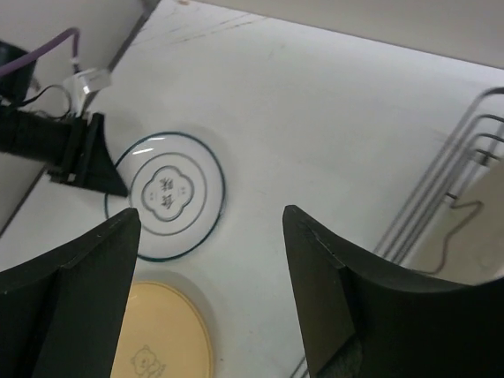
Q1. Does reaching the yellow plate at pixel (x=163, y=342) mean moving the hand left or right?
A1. The yellow plate at pixel (x=163, y=342)? left.

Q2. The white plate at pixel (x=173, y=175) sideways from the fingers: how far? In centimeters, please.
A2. It's 6.9 centimeters left.

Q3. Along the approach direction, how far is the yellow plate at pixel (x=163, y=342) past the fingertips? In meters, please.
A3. Looks like 0.034 meters.

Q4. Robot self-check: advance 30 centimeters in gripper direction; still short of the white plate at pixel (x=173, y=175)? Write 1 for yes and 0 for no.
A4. 0

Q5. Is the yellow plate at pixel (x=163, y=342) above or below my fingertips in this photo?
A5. The yellow plate at pixel (x=163, y=342) appears below the fingertips in the photo.

